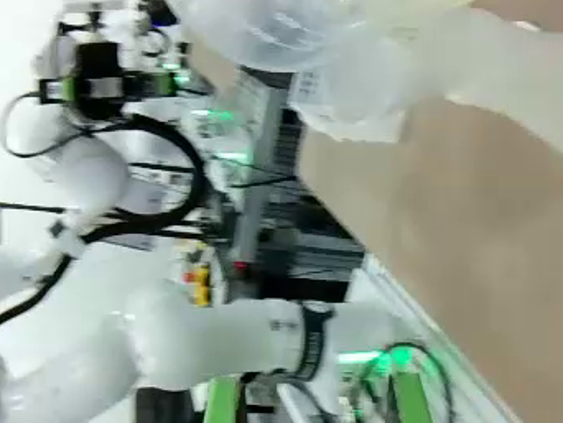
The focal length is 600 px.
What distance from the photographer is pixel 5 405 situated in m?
0.73

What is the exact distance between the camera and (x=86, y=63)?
0.62 m

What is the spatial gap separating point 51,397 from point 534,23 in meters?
0.73

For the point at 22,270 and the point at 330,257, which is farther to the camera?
the point at 330,257

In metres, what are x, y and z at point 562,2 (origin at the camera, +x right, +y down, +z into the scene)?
(0.226, -0.174, 0.429)

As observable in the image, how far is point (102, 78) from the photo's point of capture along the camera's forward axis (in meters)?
0.62

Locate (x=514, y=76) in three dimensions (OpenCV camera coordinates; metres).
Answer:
(0.109, -0.065, 0.262)

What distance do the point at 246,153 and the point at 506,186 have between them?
1.47m

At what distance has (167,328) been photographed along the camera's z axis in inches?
29.81

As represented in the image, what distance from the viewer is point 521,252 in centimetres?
45.5

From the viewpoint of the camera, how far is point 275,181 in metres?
1.93

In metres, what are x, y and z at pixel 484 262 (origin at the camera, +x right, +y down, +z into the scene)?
(0.178, 0.043, 0.499)

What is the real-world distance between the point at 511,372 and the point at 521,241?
0.351 ft

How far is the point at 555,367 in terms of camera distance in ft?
1.30

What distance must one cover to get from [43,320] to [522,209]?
3748 millimetres

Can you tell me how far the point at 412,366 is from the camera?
0.83m

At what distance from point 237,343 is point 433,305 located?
13.16 inches

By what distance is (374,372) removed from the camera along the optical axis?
863 mm

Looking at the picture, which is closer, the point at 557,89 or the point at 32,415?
the point at 557,89

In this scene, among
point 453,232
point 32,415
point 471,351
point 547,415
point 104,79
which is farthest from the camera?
point 32,415

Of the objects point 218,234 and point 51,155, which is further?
point 218,234

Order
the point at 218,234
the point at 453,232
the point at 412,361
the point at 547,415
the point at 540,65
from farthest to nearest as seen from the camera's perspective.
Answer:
the point at 218,234
the point at 412,361
the point at 453,232
the point at 547,415
the point at 540,65

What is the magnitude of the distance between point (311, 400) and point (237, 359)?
35.9cm
